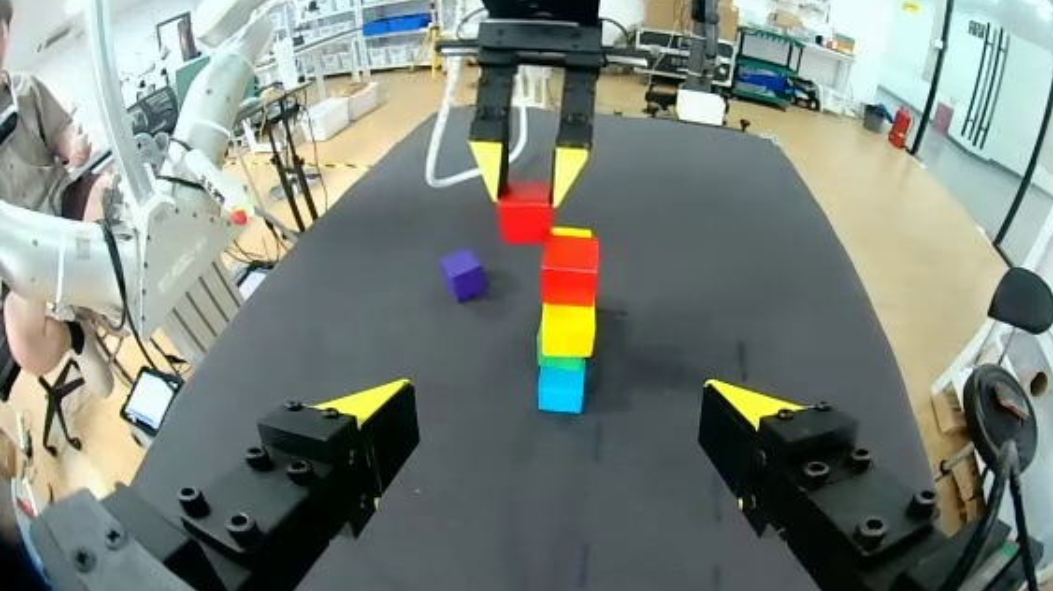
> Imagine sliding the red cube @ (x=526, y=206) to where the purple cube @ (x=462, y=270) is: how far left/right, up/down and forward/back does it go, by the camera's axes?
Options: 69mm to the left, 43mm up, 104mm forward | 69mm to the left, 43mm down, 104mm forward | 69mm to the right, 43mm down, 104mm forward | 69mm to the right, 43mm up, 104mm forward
69mm to the left, 43mm down, 104mm forward
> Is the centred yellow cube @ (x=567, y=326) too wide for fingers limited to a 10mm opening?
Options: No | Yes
Yes
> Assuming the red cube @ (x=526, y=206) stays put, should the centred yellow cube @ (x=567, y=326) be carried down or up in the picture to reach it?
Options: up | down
up
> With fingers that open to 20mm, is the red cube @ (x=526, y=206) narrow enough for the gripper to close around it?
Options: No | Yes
No
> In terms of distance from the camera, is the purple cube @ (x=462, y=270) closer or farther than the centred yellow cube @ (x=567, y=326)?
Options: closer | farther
farther
